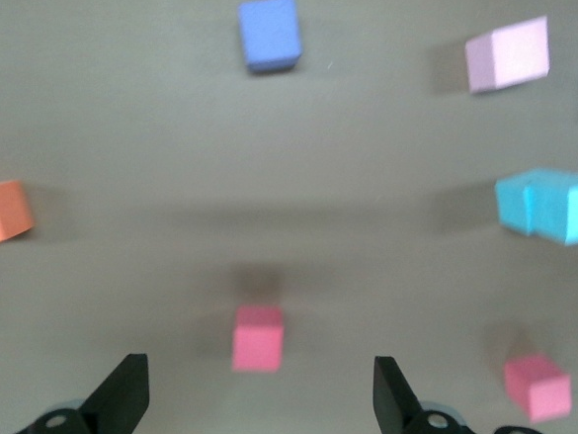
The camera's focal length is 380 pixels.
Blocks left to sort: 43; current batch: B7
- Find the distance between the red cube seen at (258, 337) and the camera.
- The red cube seen at (258, 337) sits 48.1 centimeters from the camera.
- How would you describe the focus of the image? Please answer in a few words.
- Slightly soft and blurry
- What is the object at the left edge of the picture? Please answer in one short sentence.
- It is an orange block that is partly cut off by the edge of the picture.
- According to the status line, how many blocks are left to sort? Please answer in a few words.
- 43 blocks
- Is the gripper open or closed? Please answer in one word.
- Open
